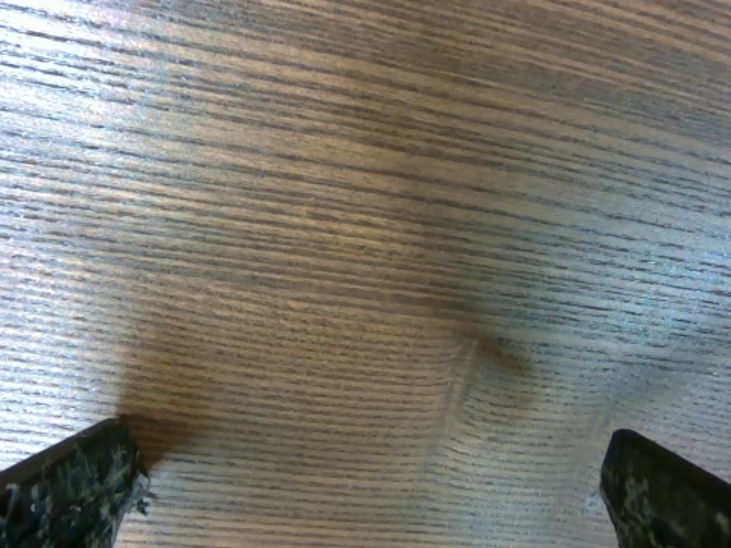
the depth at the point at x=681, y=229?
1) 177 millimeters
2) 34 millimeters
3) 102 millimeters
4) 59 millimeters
3
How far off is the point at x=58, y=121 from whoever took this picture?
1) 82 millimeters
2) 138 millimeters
1
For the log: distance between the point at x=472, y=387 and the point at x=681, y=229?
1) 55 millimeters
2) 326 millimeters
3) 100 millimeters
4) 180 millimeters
1
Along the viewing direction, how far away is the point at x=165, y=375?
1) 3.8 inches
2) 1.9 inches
1
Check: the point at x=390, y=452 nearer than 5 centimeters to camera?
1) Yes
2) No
2
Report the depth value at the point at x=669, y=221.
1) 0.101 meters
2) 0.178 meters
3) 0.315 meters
1
